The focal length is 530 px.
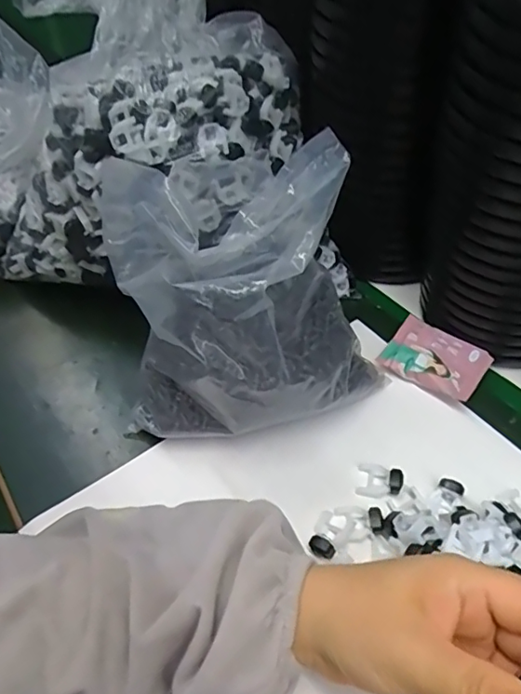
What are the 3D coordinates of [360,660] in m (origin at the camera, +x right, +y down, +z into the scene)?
(0.042, 0.131, 0.222)

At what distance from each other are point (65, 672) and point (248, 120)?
372mm

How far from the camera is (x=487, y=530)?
1.007 feet

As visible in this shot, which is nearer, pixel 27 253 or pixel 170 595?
pixel 170 595

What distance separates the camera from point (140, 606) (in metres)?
0.246

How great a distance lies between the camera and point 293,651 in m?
0.246

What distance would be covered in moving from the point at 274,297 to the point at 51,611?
0.728 ft

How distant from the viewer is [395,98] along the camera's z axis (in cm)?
40.5

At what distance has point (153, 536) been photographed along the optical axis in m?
0.283

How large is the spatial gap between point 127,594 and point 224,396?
0.127 meters

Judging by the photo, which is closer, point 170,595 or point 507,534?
point 170,595

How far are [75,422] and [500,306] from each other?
34.3 centimetres

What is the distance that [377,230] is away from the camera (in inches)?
19.29

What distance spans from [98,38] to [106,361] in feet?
0.798

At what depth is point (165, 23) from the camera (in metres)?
0.423

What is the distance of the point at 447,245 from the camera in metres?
0.415

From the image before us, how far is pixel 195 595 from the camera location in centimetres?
24.2

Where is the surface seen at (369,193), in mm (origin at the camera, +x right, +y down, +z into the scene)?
(97, -135, 467)

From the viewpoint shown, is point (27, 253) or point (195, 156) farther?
point (27, 253)

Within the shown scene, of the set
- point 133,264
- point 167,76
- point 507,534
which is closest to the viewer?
point 507,534

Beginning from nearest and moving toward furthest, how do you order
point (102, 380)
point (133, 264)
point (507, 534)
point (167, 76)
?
point (507, 534)
point (133, 264)
point (167, 76)
point (102, 380)

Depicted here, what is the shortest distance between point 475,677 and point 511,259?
0.286m

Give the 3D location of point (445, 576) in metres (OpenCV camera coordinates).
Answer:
(0.081, 0.100, 0.231)
